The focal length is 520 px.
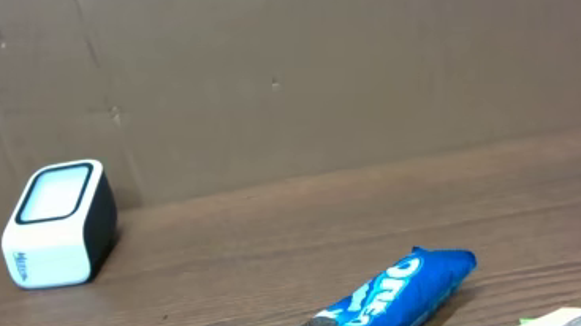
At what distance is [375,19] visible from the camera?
58.3cm

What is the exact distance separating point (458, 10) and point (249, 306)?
1.292 feet

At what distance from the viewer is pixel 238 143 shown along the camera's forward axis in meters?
0.62

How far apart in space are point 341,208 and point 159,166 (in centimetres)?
23.6

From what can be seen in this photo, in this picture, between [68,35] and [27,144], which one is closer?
[68,35]

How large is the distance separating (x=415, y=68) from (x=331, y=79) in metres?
0.10

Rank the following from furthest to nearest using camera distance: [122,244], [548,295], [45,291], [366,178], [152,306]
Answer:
[366,178], [122,244], [45,291], [152,306], [548,295]

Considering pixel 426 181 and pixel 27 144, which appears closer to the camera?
pixel 426 181

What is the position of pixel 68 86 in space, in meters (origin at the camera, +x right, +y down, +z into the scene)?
(-0.260, -0.090, 0.592)

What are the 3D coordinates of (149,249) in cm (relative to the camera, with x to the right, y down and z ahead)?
(-15.1, 9.2, 53.6)

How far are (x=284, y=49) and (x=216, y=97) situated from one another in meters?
0.10

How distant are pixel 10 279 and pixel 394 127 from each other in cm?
46.8

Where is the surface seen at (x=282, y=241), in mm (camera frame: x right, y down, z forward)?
(-8, 77, 502)

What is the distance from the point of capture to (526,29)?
595 mm

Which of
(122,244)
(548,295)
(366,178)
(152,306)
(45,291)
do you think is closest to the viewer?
(548,295)

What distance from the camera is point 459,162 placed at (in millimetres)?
597

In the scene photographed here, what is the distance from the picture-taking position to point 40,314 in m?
0.45

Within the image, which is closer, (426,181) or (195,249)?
(195,249)

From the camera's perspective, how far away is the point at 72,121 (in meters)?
0.61

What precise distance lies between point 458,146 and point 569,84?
0.455 feet

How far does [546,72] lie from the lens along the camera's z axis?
0.61 meters

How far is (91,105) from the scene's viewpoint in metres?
0.60

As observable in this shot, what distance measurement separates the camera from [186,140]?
620mm
